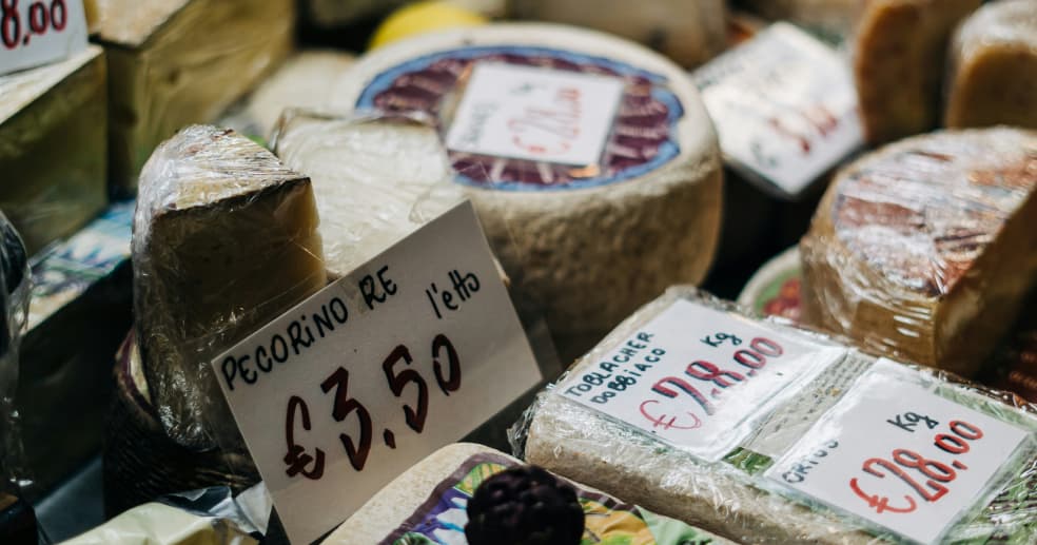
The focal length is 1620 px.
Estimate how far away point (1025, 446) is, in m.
0.571
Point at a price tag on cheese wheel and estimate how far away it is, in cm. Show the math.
Position in the image: (697, 375)
Opposite edges: (555, 390), (844, 352)
Apparent span = sqrt((844 - 555)^2 + (390 - 352)^2) = 291 px
Physical span ≈ 10.8 cm
Distance from the camera = focal length * physical span / apparent span = 1620 * 10.8 / 291 = 60.1 cm
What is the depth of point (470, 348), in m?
0.617
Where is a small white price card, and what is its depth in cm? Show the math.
Position in the image: (376, 372)
Opposite edges: (259, 470), (496, 271)
Apparent span = sqrt((496 - 259)^2 + (470 - 271)^2) = 309 px
Physical span ≈ 11.2 cm
Distance from the camera = focal length * physical span / apparent span = 1620 * 11.2 / 309 = 58.7 cm
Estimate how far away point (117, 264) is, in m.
0.697
